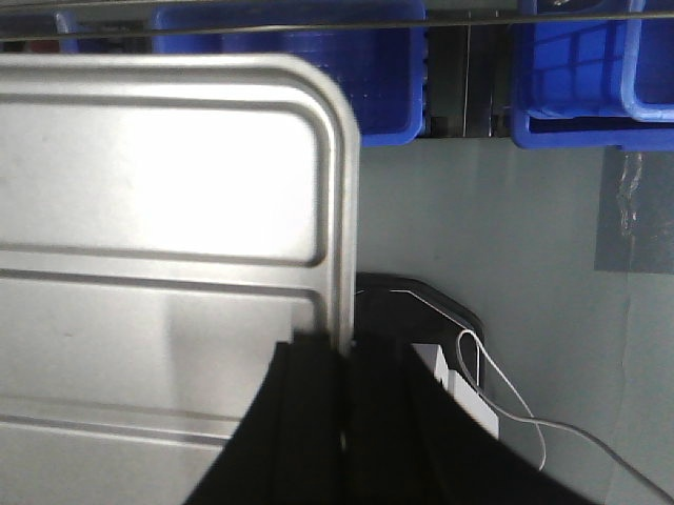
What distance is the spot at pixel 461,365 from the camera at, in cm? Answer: 115.9 cm
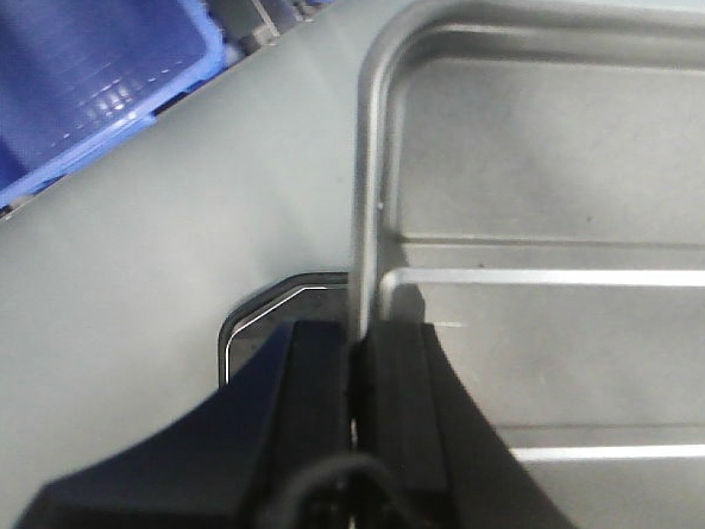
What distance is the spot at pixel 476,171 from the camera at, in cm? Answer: 13.8 cm
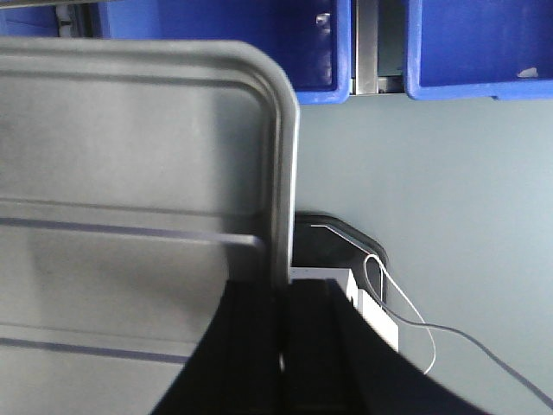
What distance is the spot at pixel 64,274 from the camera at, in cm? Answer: 14.7 cm
